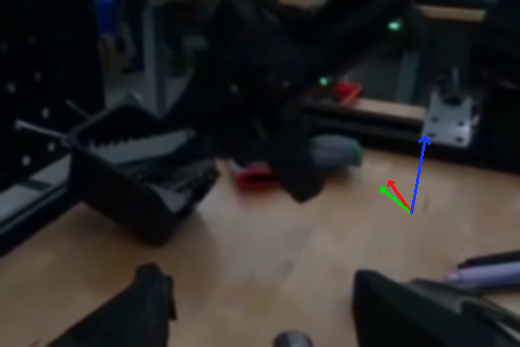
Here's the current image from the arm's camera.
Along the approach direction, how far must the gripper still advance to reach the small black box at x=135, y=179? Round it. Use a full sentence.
In the pointing direction, the distance still to close between the jaws and the small black box at x=135, y=179 is 0.27 meters.
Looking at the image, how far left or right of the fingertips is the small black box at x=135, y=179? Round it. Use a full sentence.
To line the gripper up with the small black box at x=135, y=179, it needs to move 0.07 meters left.
